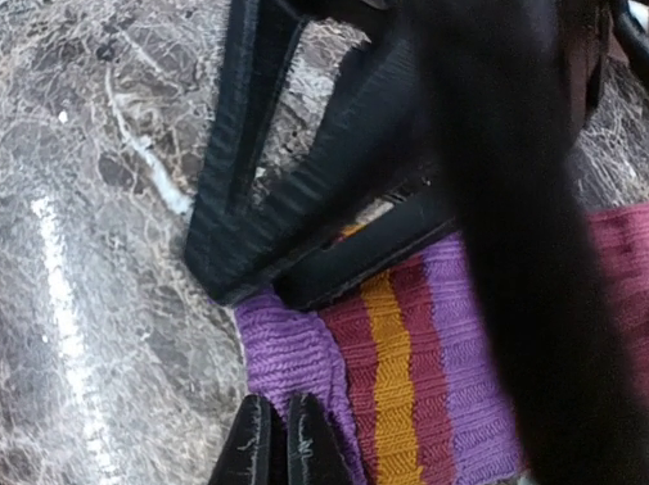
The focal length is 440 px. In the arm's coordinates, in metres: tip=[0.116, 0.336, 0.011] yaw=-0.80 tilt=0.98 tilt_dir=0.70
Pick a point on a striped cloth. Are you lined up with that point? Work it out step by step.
Striped cloth: pixel (393, 358)
Going straight down, the gripper lands at: (278, 414)
Gap right in the image: about 0.029 m
Gap up in the image: about 0.012 m
Image right, in the arm's axes = (cos(yaw), sin(yaw)) = (cos(-0.80), sin(-0.80)) = (0.697, -0.717)
Image up, in the arm's axes = (-sin(yaw), cos(yaw)) = (0.717, 0.697)
Move = gap right * image right + gap up * image up = 0.029 * (0.697, -0.717) + 0.012 * (0.717, 0.697) = (0.029, -0.012) m
New position = tip + move = (0.116, 0.336) + (0.029, -0.012) = (0.145, 0.324) m
Length of the move = sqrt(0.029^2 + (-0.012)^2) = 0.031 m
Lined up (within 0.02 m)? 0.031 >= 0.02, so no
